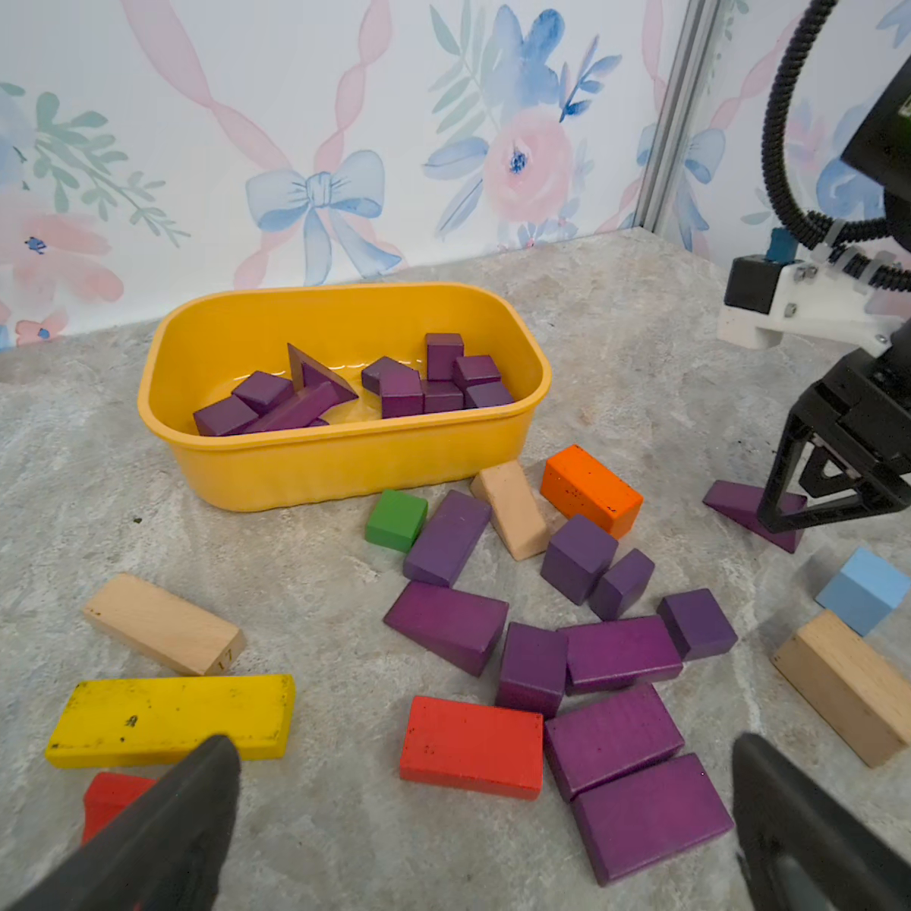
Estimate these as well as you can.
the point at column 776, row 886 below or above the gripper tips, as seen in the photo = below
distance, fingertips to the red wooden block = 17.2 centimetres
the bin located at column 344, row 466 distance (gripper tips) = 22.5 centimetres
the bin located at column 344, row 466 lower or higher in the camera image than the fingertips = higher
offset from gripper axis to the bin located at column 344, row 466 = 8.4 centimetres to the left, 4.9 centimetres down
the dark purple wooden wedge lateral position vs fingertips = 16.9 centimetres to the right
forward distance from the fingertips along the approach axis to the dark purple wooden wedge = 23.3 centimetres
